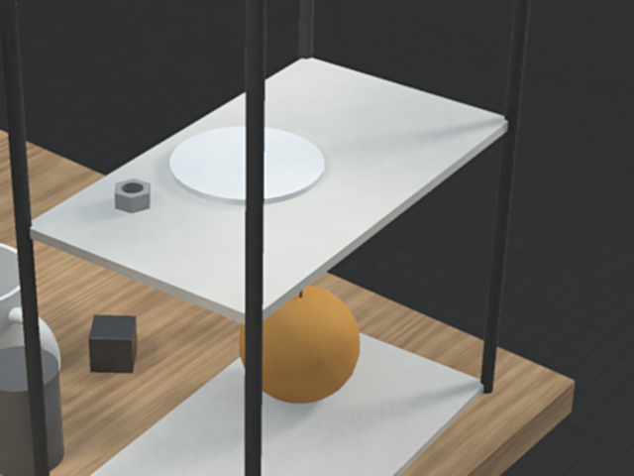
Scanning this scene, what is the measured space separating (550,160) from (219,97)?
2.271ft

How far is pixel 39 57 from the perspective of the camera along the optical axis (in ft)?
11.74

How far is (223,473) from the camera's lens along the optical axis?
104.7cm

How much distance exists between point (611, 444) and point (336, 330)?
1474 millimetres

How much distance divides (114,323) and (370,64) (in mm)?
2489

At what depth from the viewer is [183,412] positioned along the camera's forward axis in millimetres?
1101

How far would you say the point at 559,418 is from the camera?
115.6 centimetres

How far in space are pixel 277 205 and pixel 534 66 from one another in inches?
107.41

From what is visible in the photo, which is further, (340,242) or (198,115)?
(198,115)

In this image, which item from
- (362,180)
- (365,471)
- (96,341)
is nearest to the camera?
(362,180)

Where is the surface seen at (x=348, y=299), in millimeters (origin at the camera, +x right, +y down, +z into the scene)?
(23, 46, 1234)

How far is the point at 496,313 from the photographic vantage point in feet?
3.62

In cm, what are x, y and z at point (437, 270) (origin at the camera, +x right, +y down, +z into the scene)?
(20.6, 5.5, 287.6)

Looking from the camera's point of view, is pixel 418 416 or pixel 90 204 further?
pixel 418 416

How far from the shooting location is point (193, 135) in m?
1.01

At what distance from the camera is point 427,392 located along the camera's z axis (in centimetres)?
112.7

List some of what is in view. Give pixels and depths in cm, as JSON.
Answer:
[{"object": "nut", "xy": [132, 195], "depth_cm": 92.1}]

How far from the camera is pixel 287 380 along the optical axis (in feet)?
3.52
